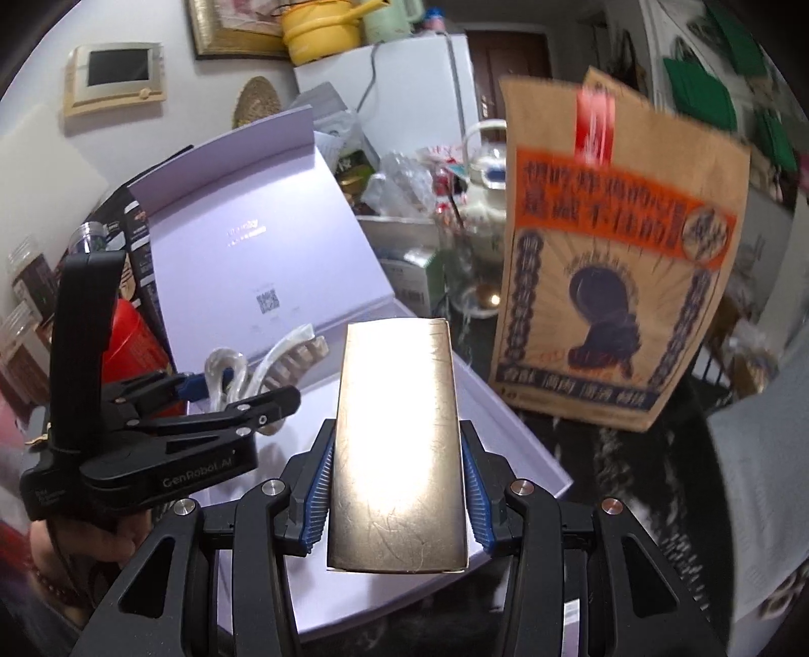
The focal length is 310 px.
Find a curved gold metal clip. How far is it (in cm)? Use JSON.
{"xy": [397, 455], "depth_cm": 10.1}
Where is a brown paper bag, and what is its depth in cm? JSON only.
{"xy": [607, 263], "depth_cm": 14.2}
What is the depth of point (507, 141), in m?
0.123
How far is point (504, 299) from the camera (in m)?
0.187
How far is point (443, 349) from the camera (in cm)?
12.5
